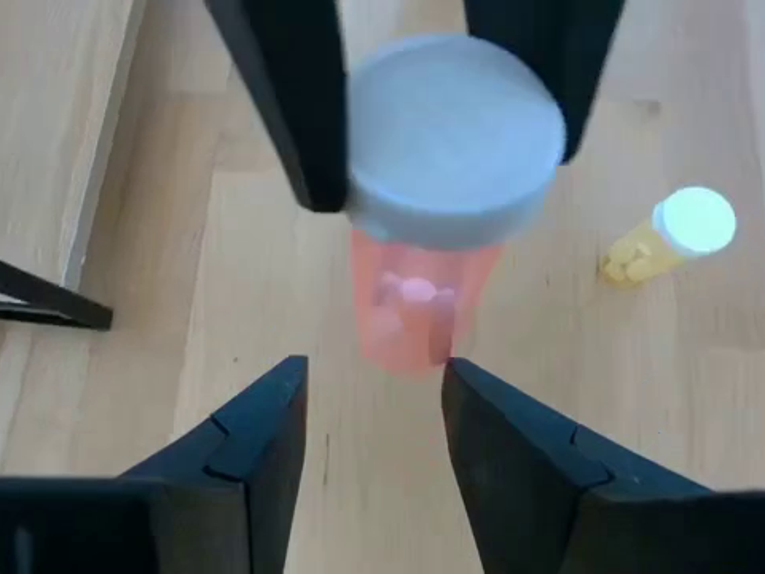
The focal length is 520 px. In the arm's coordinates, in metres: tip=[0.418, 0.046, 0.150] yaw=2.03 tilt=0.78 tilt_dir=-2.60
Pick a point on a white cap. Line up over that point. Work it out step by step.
White cap: pixel (456, 120)
Spot straight below the gripper: (379, 458)
Error right in the image ≈ 0.010 m
Error up in the image ≈ 0.016 m
Image right, in the arm's axes = (cos(yaw), sin(yaw)) = (cos(2.03), sin(2.03)) = (-0.443, 0.896)
Image up, in the arm's axes = (-sin(yaw), cos(yaw)) = (-0.896, -0.443)
Move = error right × image right + error up × image up = 0.010 × (-0.443, 0.896) + 0.016 × (-0.896, -0.443) = (-0.019, 0.002) m
Goal = tip + move = (0.418, 0.046) + (-0.019, 0.002) = (0.399, 0.048) m
Distance to move = √((-0.019)² + 0.002²) = 0.019 m
Lined up before the move (within 0.02 m)? 0.019 < 0.02, so yes
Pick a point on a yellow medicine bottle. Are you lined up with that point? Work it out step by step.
Yellow medicine bottle: pixel (686, 231)
Spot straight below the gripper: (379, 458)
Error right in the image ≈ 0.120 m
Error up in the image ≈ 0.073 m
Image right, in the arm's axes = (cos(yaw), sin(yaw)) = (cos(2.03), sin(2.03)) = (-0.443, 0.896)
Image up, in the arm's axes = (-sin(yaw), cos(yaw)) = (-0.896, -0.443)
Move = error right × image right + error up × image up = 0.120 × (-0.443, 0.896) + 0.073 × (-0.896, -0.443) = (-0.119, 0.075) m
Goal = tip + move = (0.418, 0.046) + (-0.119, 0.075) = (0.299, 0.121) m
Distance to move = √((-0.119)² + 0.075²) = 0.141 m
Lined up (within 0.02 m)? 0.141 ≥ 0.02, so no
